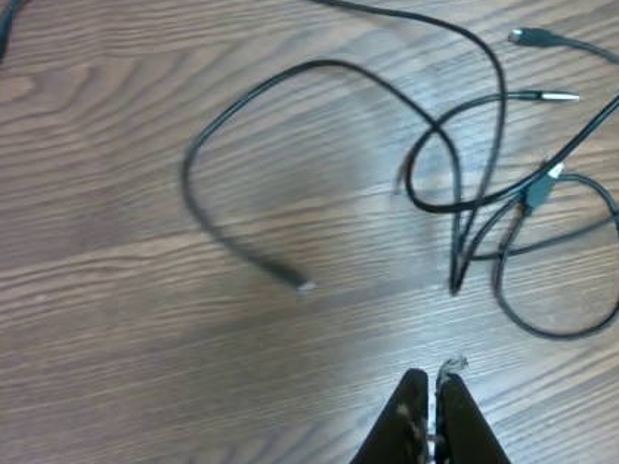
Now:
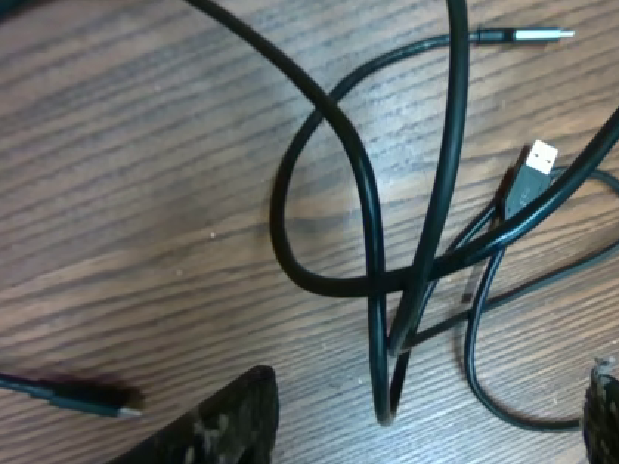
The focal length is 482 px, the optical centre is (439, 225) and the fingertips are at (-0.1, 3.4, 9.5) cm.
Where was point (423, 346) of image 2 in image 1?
[474, 269]
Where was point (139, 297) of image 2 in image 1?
[325, 223]
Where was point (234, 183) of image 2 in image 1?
[380, 167]
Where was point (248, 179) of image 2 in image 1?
[388, 165]
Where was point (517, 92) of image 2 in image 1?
[543, 128]
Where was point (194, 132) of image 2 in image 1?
[363, 138]
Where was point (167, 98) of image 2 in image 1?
[351, 119]
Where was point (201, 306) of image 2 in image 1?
[355, 232]
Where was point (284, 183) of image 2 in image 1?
[409, 168]
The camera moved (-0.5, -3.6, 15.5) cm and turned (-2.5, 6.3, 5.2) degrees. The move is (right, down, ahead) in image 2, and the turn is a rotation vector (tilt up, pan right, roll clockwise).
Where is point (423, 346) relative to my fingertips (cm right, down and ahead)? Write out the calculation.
In image 1: (474, 269)
Lens distortion: small
Without the rotation = (474, 269) rotated by (2.5, -6.3, -5.2) degrees = (424, 247)
Parallax in y = 247 - 346 = -99 px
Pixels from centre = 247 - 225 = 22 px
Depth = (focal length * move down - pixels from centre * move ahead) / parallax = (482 * (-3.6) - 22 * 15.5) / (-99) = (-1735.2 - 341) / (-99) = -2076.2 / (-99) = 21.0 cm
Right of the camera = (x - centre x) * depth / focal length = (423 - 439) * 21.0 / 482 = -0.7 cm
Down from the camera = (y - centre y) * depth / focal length = (346 - 225) * 21.0 / 482 = 5.3 cm
From the fingertips = (right, down, depth) - fingertips = (-0.7, 5.3, 21.0) - (-0.1, 3.4, 9.5) = (-0.6, 1.9, 11.5) cm
Is that point where the fingertips would close? no
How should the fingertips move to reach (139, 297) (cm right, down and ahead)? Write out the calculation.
In image 1: (325, 223)
Lens distortion: small
Without the rotation = (325, 223) rotated by (2.5, -6.3, -5.2) degrees = (267, 215)
Parallax in x = 267 - 139 = 128 px
Pixels from centre = 267 - 439 = -172 px
Depth = (focal length * move right - pixels from centre * move ahead) / parallax = (482 * (-0.5) - (-172) * 15.5) / 128 = (-241 - (-2666)) / 128 = 2425 / 128 = 18.9 cm
Right of the camera = (x - centre x) * depth / focal length = (139 - 439) * 18.9 / 482 = -11.8 cm
Down from the camera = (y - centre y) * depth / focal length = (297 - 225) * 18.9 / 482 = 2.8 cm
From the fingertips = (right, down, depth) - fingertips = (-11.8, 2.8, 18.9) - (-0.1, 3.4, 9.5) = (-11.7, -0.6, 9.4) cm
Is that point where the fingertips would close? no
